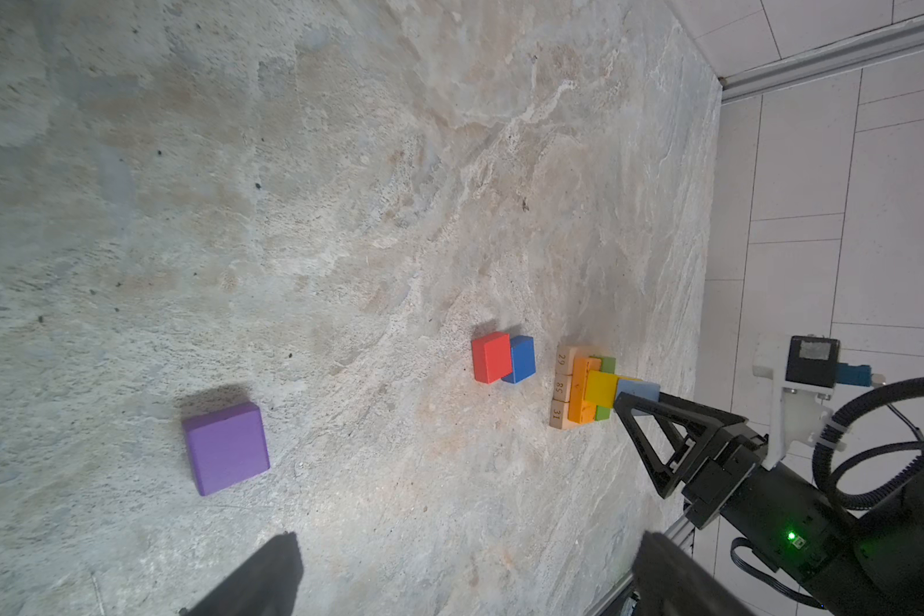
Looking at the image, how far left or right of the fingertips is the blue cube near x=520, y=343? (Unit: millimeters) Answer in a sentence.
Answer:
The off-center distance of the blue cube near x=520, y=343 from the gripper centerline is 46 mm to the right.
Is the purple cube near x=227, y=444 beyond where the jaws end up after a 140 mm advance along their pointing direction? Answer yes or no.
Answer:
no
For alignment with the purple cube near x=227, y=444, what lateral step should the arm take? (Unit: millimeters) Answer in a sentence.
Answer:
To line the gripper up with the purple cube near x=227, y=444, it needs to move 107 mm to the left.
What is the distance between the camera and the blue cube near x=520, y=343? (Unit: millimeters) Answer in a sentence.
Answer:
The blue cube near x=520, y=343 appears at a camera distance of 317 mm.
